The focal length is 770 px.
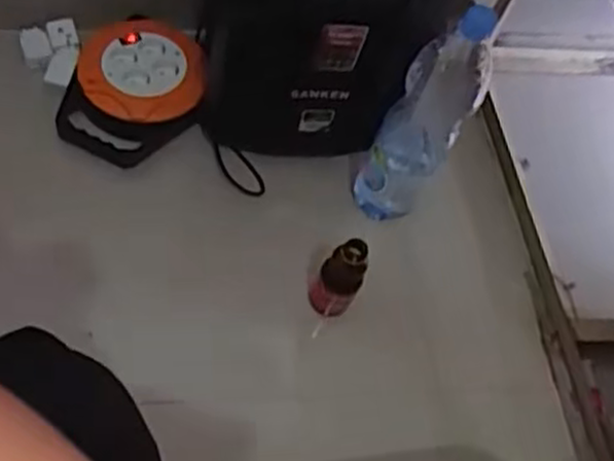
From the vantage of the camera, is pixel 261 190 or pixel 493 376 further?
pixel 261 190

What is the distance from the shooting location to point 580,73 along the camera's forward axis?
5.201 feet

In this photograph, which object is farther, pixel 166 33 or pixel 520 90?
pixel 520 90

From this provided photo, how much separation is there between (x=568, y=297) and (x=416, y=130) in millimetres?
343

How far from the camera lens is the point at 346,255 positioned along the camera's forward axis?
3.215ft

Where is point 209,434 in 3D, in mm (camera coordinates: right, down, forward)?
(-128, 264, 1005)

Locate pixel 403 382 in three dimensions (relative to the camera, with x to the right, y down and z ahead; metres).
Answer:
(0.122, 0.197, 1.050)

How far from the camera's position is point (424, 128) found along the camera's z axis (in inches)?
45.49

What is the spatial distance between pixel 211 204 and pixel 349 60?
0.966 ft

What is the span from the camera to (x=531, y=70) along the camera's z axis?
157.4 centimetres

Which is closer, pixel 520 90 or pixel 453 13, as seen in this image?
pixel 453 13

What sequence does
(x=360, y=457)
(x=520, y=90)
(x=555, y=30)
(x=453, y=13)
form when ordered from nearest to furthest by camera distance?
(x=360, y=457) < (x=453, y=13) < (x=520, y=90) < (x=555, y=30)

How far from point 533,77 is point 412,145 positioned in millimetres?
505

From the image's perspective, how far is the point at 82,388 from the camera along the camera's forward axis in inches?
18.00

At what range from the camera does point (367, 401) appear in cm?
103.8

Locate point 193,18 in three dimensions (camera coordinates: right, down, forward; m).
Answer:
(-0.201, -0.378, 1.351)

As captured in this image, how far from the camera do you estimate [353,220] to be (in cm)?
117.2

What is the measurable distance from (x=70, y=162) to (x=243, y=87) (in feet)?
0.923

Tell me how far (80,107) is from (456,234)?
1.868 ft

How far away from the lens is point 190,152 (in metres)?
1.172

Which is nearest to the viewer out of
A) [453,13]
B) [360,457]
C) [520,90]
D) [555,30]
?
[360,457]

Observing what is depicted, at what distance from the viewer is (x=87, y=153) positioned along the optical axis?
43.83 inches

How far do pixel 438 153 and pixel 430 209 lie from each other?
0.265 feet
